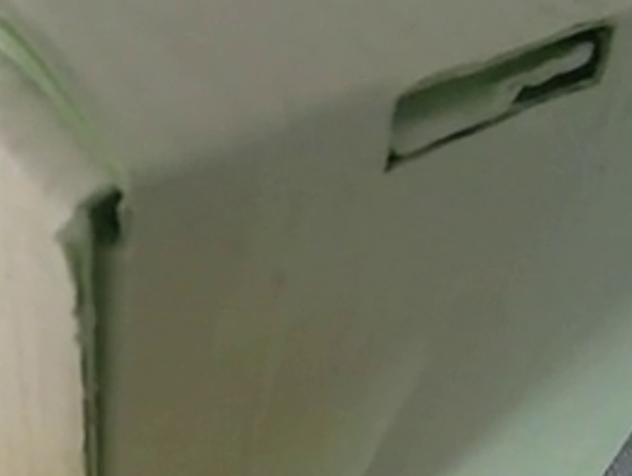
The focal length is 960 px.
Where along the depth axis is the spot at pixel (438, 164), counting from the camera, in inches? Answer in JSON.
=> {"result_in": 2.6}
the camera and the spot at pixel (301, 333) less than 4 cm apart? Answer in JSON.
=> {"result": false}
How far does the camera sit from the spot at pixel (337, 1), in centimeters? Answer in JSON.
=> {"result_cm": 6.2}
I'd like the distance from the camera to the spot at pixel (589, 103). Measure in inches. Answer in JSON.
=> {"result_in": 2.9}
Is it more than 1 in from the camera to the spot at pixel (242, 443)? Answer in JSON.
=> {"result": true}
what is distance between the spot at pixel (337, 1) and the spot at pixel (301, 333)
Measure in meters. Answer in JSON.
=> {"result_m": 0.023}
